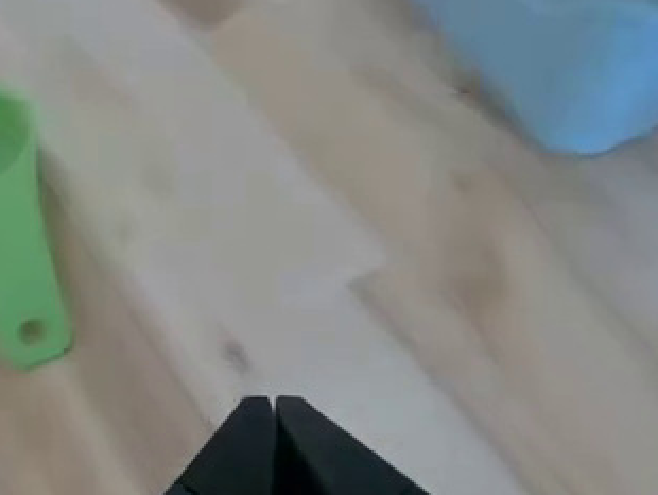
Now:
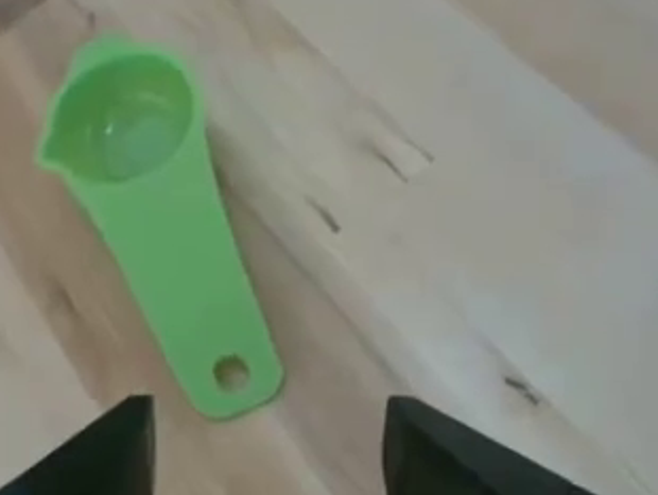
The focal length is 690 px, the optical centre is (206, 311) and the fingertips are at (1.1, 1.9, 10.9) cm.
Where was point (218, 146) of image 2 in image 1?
[47, 165]
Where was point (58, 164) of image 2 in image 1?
out of view
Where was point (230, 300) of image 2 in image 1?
[37, 278]
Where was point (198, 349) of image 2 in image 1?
[10, 314]
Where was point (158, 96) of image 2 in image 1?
[6, 123]
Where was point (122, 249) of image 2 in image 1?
out of view
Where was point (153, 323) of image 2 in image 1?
out of view
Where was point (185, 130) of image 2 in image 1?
[20, 150]
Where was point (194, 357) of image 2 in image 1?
[6, 321]
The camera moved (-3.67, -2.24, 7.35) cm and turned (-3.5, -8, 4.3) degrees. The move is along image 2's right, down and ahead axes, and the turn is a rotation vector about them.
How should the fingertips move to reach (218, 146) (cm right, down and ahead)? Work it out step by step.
Match in image 1: (47, 165)
Lens distortion: small
Without the rotation = (47, 165) rotated by (3.5, 8, -4.3) degrees = (132, 133)
Disparity in x = 132 - 218 = -86 px
Pixels from centre = 132 - 206 = -74 px
Depth = (focal length · move right - pixels from centre · move ahead) / disparity = (690 · (-3.67) - (-74) · 7.35) / (-86) = (-2532.3 - (-543.9)) / (-86) = -1988.4 / (-86) = 23.1 cm
Right of the camera = (x - centre x) · depth / focal length = (218 - 206) · 23.1 / 690 = 0.4 cm
Down from the camera = (y - centre y) · depth / focal length = (146 - 311) · 23.1 / 690 = -5.5 cm
Offset = (right, down, depth) - fingertips = (0.4, -5.5, 23.1) - (1.1, 1.9, 10.9) = (-0.7, -7.4, 12.2) cm
Would closing now pinch that exact spot? no
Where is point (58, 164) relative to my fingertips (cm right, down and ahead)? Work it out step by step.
Match in image 1: out of view, so can't triangulate
Depth by eye ≈ 22.4 cm
Right of the camera = (x - centre x) · depth / focal length = (58 - 206) · 22.4 / 690 = -4.8 cm
Down from the camera = (y - centre y) · depth / focal length = (164 - 311) · 22.4 / 690 = -4.8 cm
Offset = (right, down, depth) - fingertips = (-4.8, -4.8, 22.4) - (1.1, 1.9, 10.9) = (-5.9, -6.7, 11.5) cm
Would closing now pinch that exact spot? no
